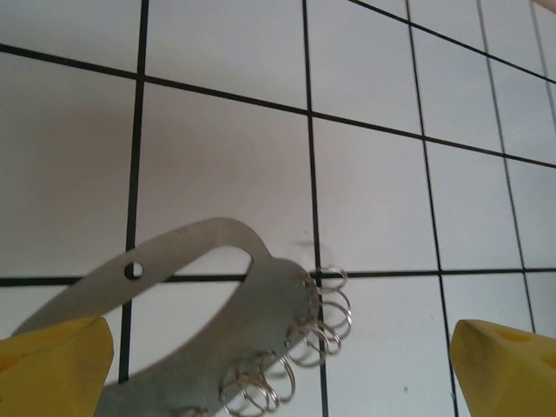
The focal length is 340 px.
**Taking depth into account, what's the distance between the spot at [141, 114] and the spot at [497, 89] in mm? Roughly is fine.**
317

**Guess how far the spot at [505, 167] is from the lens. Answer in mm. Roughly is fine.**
299

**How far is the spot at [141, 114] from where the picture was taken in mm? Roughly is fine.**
170

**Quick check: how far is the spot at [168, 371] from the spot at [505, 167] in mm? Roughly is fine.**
309

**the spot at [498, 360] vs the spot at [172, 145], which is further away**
spot at [172, 145]

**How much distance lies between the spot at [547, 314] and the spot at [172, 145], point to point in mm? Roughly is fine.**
323

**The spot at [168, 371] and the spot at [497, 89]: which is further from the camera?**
spot at [497, 89]

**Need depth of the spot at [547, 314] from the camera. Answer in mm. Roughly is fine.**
284

